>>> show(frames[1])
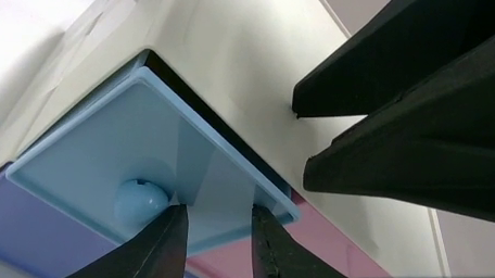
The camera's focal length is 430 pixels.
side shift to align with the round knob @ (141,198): Left by 0.9in
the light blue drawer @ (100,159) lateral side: Left
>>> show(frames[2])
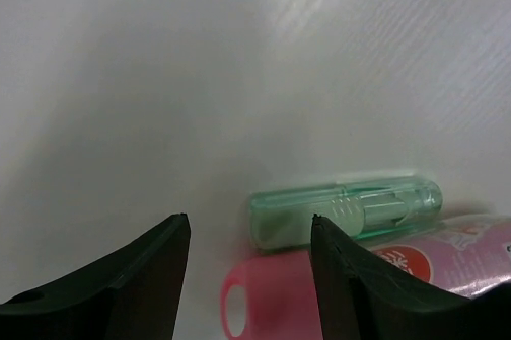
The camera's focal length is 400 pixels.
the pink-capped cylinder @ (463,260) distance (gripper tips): 3.3in
